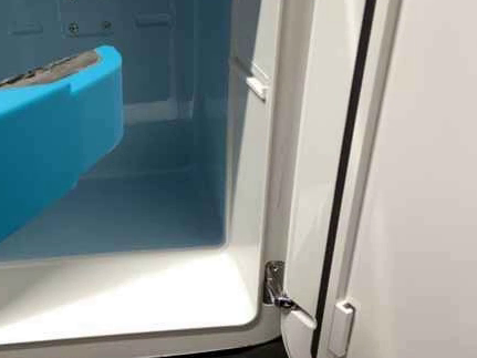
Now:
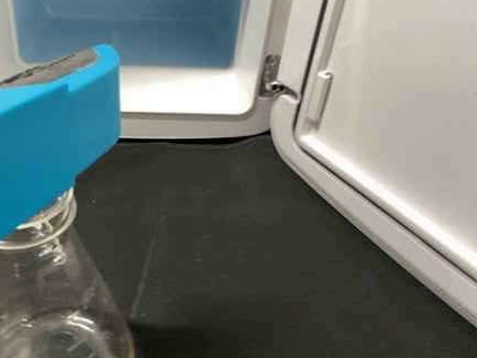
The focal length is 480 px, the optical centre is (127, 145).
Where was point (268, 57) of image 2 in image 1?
[268, 261]
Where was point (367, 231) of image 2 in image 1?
out of view
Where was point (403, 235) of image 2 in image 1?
out of view
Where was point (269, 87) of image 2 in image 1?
[274, 300]
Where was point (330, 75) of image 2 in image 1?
[351, 309]
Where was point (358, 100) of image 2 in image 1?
[393, 348]
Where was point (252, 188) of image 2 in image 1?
out of view
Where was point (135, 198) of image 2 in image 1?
out of view
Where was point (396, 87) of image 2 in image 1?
[445, 350]
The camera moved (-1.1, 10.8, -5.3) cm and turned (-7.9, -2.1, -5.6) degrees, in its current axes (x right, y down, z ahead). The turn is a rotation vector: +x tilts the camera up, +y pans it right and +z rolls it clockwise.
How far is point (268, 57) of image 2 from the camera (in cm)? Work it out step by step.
Match in image 1: (268, 261)
Lens distortion: small
Corrected for the turn = (268, 261) rotated by (7.9, 2.1, 5.6) degrees = (275, 208)
Disparity in y = 208 - 57 = 151 px
Pixels from centre = 208 - 145 = 63 px
Depth = (focal length × move down - pixels from centre × move ahead) / disparity = (480 × 10.8 - 63 × (-5.3)) / 151 = (5184 - (-333.9)) / 151 = 5517.9 / 151 = 36.5 cm
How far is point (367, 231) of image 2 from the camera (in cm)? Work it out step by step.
Match in image 1: out of view, so can't triangulate
Depth by eye ≈ 31.4 cm
